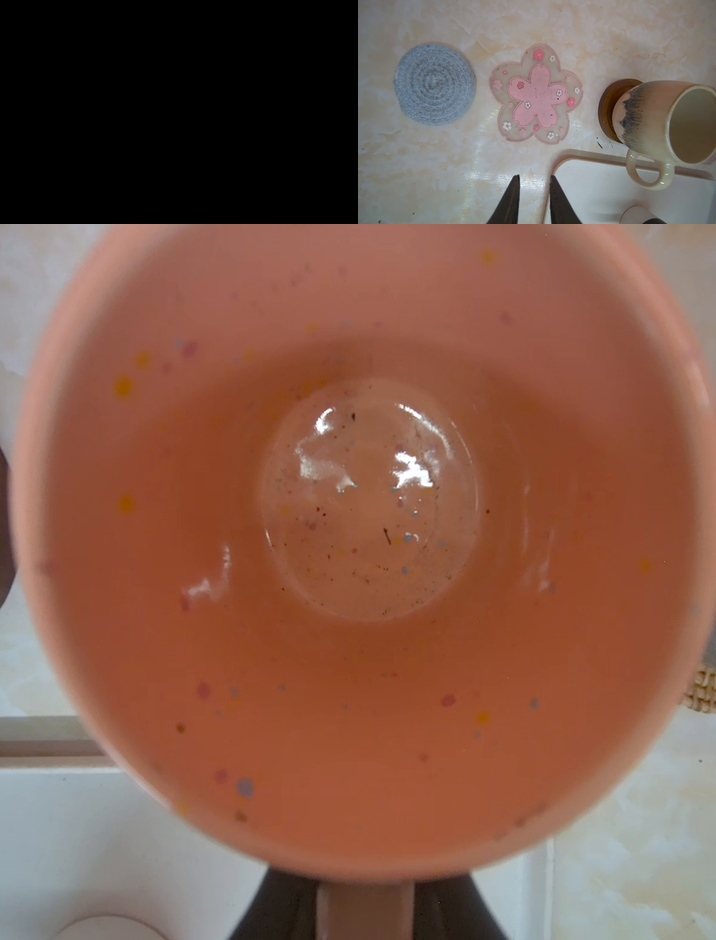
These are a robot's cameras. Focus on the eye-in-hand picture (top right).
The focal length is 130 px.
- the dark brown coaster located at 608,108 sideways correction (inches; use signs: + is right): 5.1
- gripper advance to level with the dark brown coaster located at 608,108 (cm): 13.1
